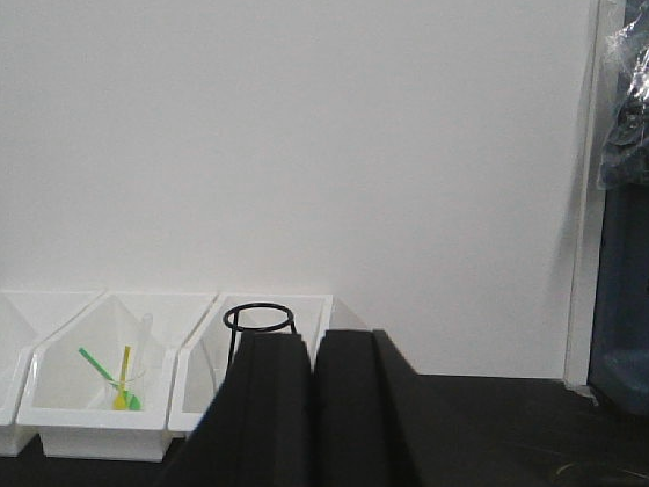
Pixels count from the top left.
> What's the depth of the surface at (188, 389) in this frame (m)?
Around 0.603 m
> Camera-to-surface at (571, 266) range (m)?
Around 0.751 m
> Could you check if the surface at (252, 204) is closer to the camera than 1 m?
Yes
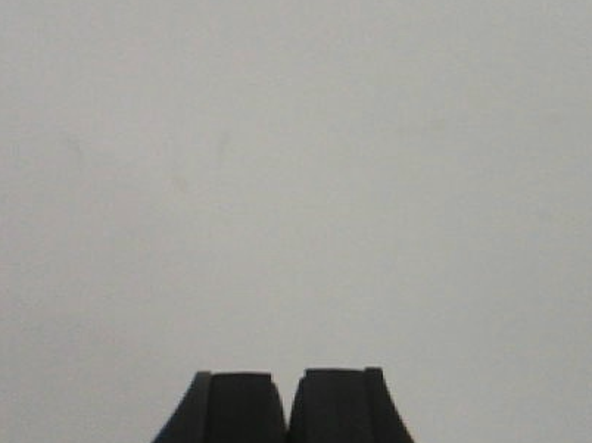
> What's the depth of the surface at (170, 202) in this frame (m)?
Around 0.821 m
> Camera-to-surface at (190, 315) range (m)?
Around 0.810 m
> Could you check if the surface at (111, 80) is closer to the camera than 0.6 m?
No
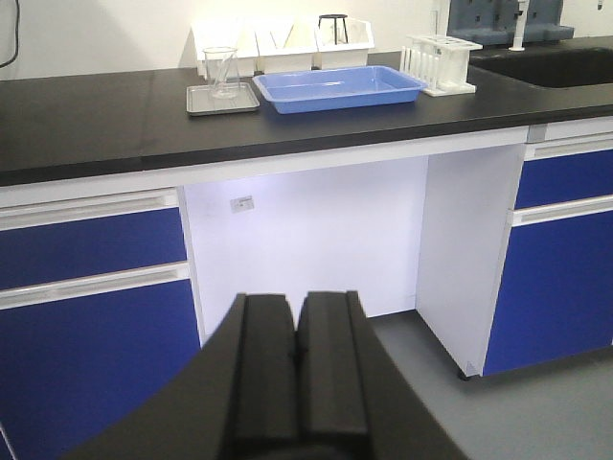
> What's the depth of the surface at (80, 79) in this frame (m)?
Around 1.270 m
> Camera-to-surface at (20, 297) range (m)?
Around 0.802 m
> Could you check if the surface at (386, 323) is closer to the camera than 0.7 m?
No
